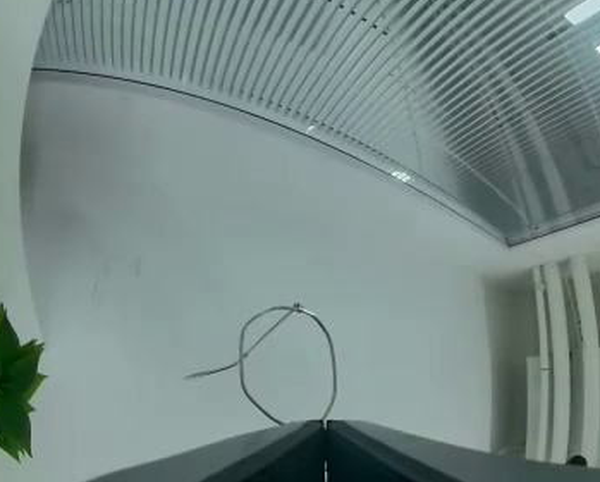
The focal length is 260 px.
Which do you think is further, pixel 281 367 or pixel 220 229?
pixel 220 229

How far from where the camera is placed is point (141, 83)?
492 mm

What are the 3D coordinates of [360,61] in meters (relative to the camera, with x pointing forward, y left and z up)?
(0.468, -0.107, 0.358)

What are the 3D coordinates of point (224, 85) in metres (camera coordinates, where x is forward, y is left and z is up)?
(0.534, 0.165, 0.336)

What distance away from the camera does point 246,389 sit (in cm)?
59.8

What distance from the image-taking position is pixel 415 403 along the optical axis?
2.591 feet

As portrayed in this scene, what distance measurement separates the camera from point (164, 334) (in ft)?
1.898

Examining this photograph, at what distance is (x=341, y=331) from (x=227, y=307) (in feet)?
1.186

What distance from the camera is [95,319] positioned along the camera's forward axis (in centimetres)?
52.4

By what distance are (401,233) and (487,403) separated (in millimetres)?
1054

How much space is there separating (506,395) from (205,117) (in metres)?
1.918

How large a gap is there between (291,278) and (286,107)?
46.1 centimetres

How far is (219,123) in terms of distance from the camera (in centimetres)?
58.0

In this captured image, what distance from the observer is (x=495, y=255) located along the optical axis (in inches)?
40.96

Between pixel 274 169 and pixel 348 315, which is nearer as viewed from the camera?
pixel 274 169

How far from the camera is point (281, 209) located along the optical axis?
2.669 ft

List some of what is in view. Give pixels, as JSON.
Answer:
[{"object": "glasses", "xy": [293, 355]}]

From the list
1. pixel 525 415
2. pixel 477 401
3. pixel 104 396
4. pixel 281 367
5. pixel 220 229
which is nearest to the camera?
pixel 104 396
